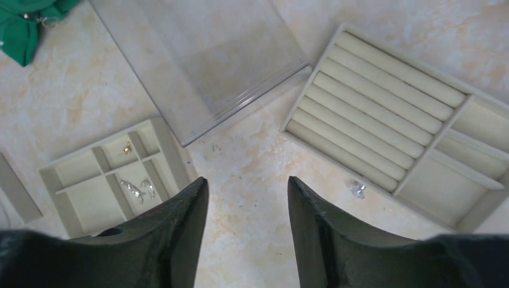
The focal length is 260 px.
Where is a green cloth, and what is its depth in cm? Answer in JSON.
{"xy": [18, 28], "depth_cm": 35.3}
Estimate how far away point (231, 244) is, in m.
0.370
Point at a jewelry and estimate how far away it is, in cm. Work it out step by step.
Location: (131, 187)
Opposite edges: (126, 181), (143, 199)
Apparent size = √((143 - 126)² + (199 - 181)²) = 25 px
Actual size ≈ 3.8 cm
Depth = focal length × actual size / apparent size = 260 × 3.8 / 25 = 39.5 cm
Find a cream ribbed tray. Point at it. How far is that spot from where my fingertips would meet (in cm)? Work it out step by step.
Where the fingertips would meet: at (247, 181), depth ≈ 14.9 cm
Cream ribbed tray: at (409, 128), depth ≈ 27.0 cm
Ahead = object depth - fingertip depth = 27.0 - 14.9 = 12.1 cm
Right of the fingertips ≈ 16.6 cm
Down from the fingertips ≈ -3.8 cm
Total distance = √(ahead² + right² + down²) = √(12.1² + 16.6² + (-3.8)²) = 20.9 cm
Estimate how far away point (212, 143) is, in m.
0.347
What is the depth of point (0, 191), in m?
0.461
